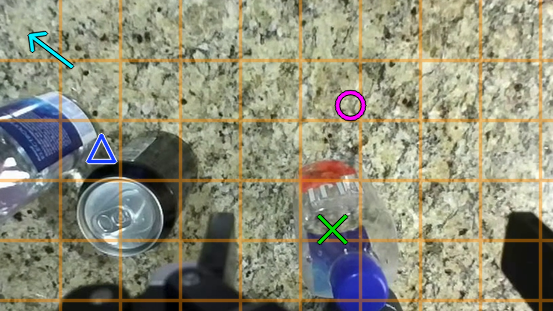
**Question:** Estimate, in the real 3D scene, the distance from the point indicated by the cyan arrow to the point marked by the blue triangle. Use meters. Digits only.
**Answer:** 0.103

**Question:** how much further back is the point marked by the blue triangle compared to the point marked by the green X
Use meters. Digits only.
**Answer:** 0.122

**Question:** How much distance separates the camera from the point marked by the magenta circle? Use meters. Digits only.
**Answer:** 0.420

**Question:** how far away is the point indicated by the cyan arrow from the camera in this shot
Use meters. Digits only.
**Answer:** 0.405

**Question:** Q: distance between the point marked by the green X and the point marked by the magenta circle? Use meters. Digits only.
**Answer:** 0.146

